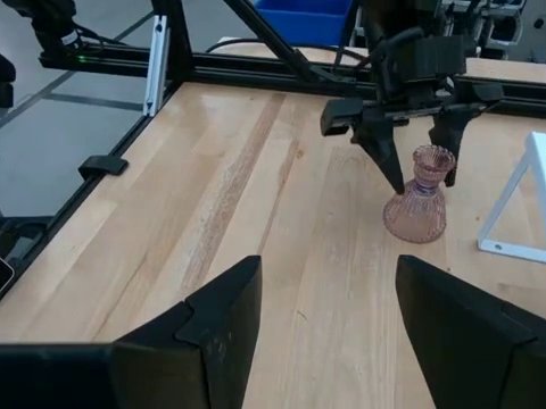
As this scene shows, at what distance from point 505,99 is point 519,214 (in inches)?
8.85

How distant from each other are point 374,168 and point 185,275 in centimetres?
26.3

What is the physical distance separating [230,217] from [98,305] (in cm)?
15.6

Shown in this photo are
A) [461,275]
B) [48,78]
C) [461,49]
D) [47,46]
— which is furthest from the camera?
[48,78]

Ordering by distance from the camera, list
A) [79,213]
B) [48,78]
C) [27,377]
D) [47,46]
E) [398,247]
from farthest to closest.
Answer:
[48,78] → [47,46] → [79,213] → [398,247] → [27,377]

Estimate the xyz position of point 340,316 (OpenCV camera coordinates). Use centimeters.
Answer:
(6.2, 10.2, 33.0)

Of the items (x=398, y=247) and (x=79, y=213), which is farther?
(x=79, y=213)

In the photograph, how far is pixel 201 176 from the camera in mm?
469

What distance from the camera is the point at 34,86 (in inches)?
92.01

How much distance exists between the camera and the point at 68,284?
370 millimetres

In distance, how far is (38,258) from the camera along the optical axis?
395 millimetres

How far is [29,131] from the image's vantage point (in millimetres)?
2015

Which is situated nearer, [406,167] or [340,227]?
[340,227]

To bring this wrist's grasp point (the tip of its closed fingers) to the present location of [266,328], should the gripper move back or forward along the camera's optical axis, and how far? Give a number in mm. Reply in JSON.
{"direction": "forward", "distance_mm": 218}

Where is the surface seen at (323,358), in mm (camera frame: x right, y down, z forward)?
(43, 129, 306)

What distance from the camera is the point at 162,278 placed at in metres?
0.369

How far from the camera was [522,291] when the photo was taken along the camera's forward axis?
334mm

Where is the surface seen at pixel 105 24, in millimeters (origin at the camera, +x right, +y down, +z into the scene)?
(-1230, -1325, 2752)

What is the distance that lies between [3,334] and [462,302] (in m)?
0.397

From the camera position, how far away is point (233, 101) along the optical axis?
590 millimetres

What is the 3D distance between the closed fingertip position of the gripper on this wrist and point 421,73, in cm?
26.1

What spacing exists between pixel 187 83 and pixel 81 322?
43.2 cm

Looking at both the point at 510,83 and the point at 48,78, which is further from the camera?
the point at 48,78

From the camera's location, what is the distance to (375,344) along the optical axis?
31.0 centimetres

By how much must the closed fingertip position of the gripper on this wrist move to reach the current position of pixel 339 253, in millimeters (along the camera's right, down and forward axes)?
(53, 32, 268)

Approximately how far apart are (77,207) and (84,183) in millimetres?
43

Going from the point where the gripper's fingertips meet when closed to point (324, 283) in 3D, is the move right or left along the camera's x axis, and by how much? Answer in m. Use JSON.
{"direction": "right", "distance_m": 0.034}
